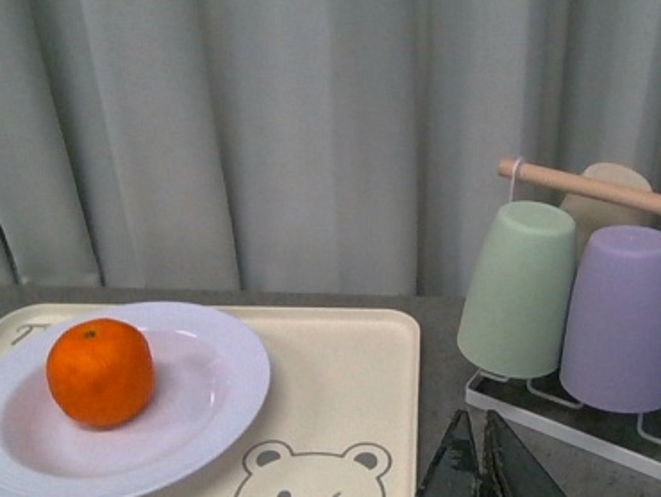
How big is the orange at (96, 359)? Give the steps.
Actual size: about 8.0 cm
Edge pixels: (87, 321), (114, 426)
Size in pixels = sqrt((114 - 87)^2 + (426 - 321)^2) = 108 px
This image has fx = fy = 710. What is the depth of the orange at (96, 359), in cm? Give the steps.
Distance = focal length * actual size / size in pixels = 710 * 8.0 / 108 = 52.6 cm
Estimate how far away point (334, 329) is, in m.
0.649
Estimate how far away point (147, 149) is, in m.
0.624
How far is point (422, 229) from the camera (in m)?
0.692
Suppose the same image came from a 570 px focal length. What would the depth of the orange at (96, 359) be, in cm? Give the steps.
Distance = focal length * actual size / size in pixels = 570 * 8.0 / 108 = 42.2 cm
